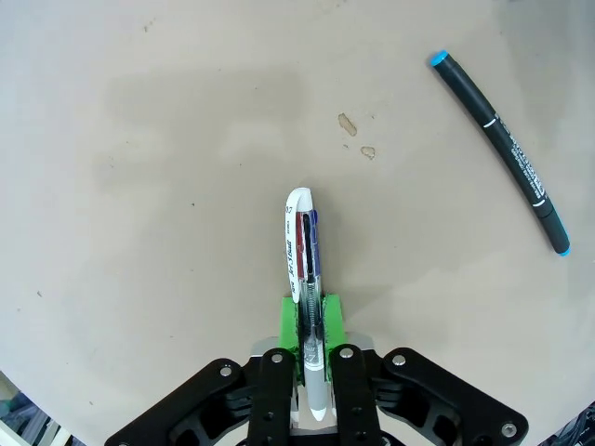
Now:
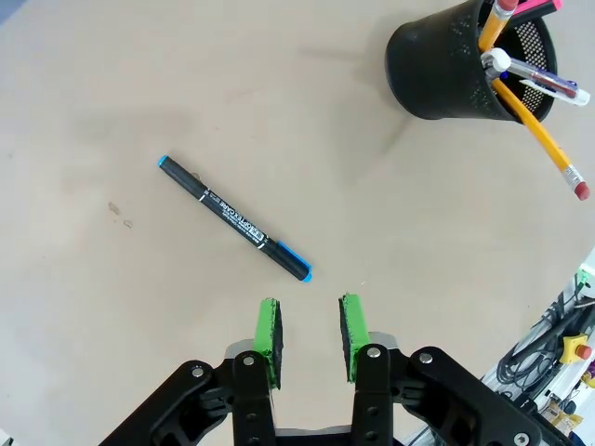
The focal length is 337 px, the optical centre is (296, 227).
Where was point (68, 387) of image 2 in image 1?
hidden
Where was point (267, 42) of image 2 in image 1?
out of view
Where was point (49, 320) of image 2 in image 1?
[190, 304]
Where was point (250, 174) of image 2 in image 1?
[533, 103]
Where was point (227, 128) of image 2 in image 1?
[511, 37]
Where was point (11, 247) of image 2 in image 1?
[134, 184]
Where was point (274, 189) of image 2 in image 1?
[553, 129]
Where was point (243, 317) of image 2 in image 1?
[485, 300]
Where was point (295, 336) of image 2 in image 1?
[525, 326]
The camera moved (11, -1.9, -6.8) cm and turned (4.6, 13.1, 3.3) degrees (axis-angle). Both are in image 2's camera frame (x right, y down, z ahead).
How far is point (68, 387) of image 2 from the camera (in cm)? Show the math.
Match in image 1: hidden, so can't triangulate
Depth by eye ~ 22.7 cm
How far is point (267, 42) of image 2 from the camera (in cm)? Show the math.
Match in image 1: out of view, so can't triangulate
Depth by eye ~ 19.7 cm
